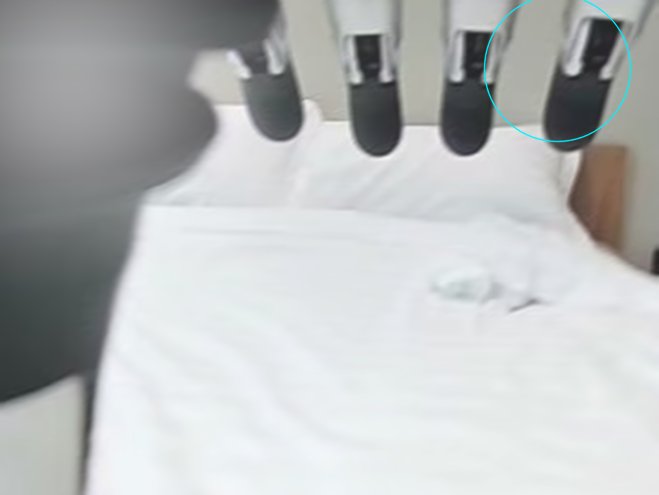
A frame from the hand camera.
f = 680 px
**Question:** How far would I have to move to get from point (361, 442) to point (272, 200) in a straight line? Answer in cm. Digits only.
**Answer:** 67.0

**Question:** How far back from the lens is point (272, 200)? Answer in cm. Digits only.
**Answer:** 103.5

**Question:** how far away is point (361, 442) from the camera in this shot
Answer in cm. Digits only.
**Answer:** 39.8

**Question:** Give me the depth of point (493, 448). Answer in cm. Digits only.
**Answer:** 38.3

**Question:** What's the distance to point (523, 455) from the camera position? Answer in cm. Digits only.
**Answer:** 37.7

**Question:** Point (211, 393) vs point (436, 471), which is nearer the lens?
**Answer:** point (436, 471)

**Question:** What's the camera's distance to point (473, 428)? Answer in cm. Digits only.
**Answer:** 40.7

